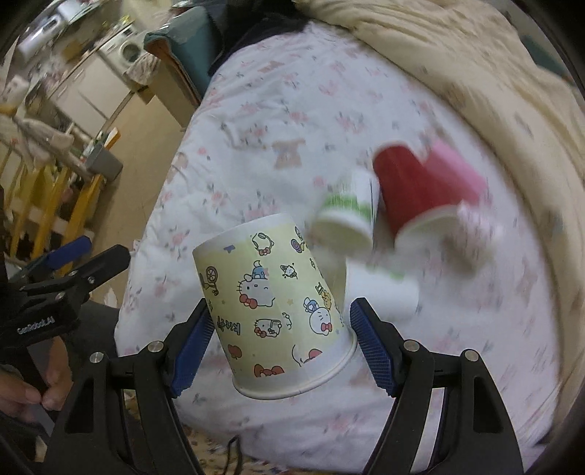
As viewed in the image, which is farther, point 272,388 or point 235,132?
point 235,132

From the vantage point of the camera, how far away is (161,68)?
50.2cm

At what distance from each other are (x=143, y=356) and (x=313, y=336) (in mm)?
66

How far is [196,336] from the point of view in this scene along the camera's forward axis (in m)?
0.08

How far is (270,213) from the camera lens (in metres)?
0.30

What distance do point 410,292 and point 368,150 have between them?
0.724 ft

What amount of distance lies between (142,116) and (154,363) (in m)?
2.05

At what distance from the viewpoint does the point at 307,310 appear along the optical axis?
0.08 metres

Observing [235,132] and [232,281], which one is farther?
[235,132]

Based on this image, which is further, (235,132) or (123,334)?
(235,132)

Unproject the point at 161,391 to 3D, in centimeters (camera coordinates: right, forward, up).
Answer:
(-3.7, 4.9, -4.5)

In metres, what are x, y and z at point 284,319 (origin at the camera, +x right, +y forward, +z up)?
(0.000, 0.081, -0.029)

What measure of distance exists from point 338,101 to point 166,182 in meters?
0.34

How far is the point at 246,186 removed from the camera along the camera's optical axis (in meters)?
0.32

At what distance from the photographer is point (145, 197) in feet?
3.36

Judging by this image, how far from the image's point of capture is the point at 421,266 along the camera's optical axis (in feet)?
0.79

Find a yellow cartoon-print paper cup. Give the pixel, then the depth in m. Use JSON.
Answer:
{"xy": [270, 307], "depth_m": 0.081}

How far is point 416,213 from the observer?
0.19 metres
